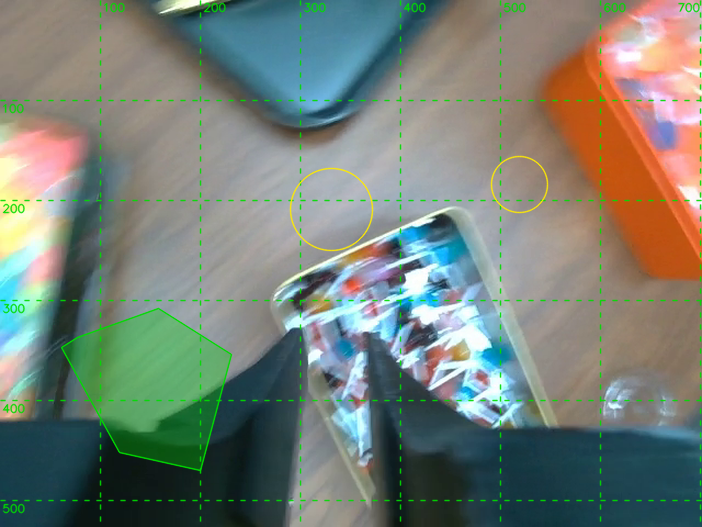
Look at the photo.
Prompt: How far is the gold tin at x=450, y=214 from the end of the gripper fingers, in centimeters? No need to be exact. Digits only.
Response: 16

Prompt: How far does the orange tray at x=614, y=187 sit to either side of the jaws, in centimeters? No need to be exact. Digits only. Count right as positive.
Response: 19

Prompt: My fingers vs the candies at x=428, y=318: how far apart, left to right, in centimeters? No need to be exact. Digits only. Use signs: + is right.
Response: 5

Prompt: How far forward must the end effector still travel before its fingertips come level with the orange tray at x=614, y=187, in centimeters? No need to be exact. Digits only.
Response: 16

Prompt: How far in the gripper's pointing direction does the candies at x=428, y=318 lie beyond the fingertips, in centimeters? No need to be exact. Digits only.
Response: 8

